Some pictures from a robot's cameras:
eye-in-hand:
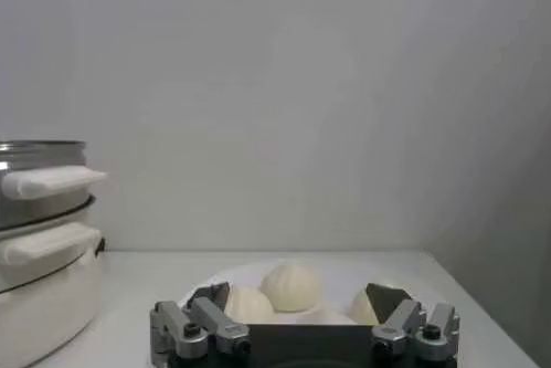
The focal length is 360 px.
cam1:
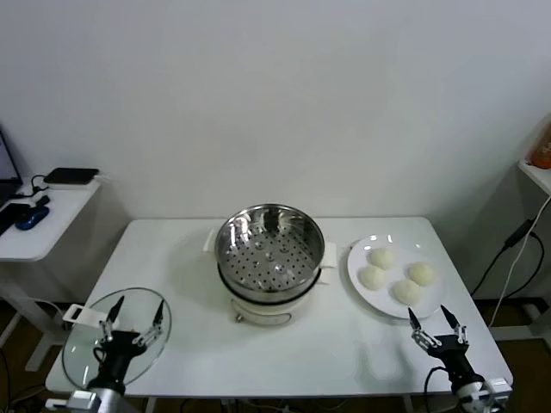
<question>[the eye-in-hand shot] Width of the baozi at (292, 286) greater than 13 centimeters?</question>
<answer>no</answer>
